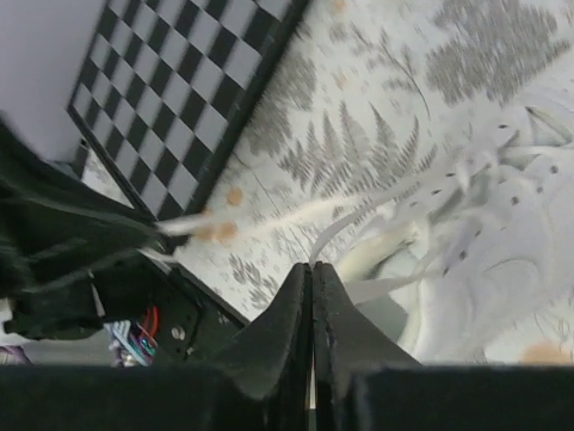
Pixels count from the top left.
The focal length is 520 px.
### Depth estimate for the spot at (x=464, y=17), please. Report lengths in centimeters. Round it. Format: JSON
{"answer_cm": 37}

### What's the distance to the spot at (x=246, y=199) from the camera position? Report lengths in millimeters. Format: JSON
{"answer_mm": 512}

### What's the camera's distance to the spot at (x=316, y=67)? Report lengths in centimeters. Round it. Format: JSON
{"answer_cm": 46}

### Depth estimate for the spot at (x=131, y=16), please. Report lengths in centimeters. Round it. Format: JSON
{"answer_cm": 62}

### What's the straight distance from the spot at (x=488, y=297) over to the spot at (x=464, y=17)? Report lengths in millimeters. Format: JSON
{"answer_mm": 208}

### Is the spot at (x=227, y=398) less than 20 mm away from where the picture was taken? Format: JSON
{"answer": false}

